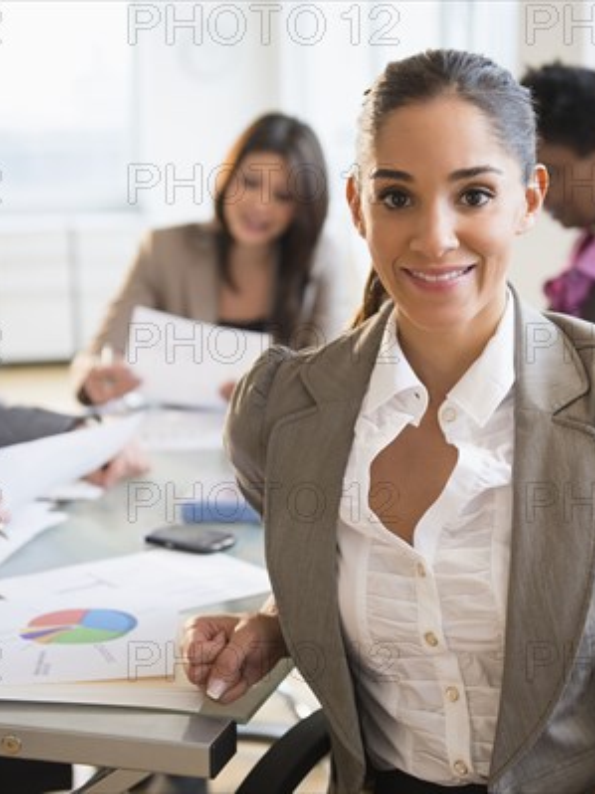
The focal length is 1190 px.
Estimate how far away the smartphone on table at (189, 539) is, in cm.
181.7
